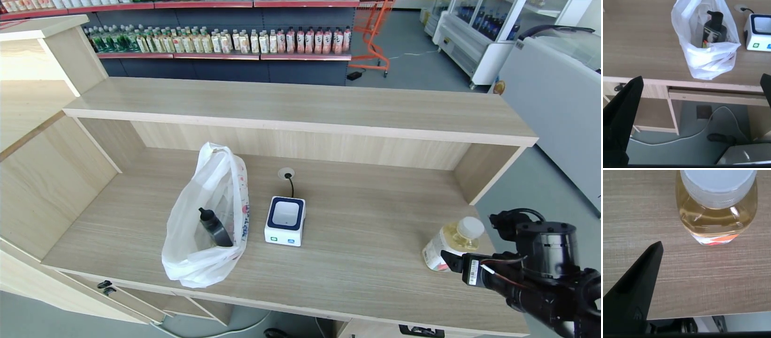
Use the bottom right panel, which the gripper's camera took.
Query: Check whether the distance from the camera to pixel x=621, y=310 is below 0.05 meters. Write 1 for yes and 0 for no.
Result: 0
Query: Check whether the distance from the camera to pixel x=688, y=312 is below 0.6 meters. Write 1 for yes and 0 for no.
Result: 1
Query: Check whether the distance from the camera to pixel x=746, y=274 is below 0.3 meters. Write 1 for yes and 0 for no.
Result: 1
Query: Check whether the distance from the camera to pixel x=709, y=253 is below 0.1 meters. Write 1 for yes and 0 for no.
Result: 0
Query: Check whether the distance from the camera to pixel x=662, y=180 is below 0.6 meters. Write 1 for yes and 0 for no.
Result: 1
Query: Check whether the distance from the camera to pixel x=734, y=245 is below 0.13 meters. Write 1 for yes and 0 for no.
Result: 0
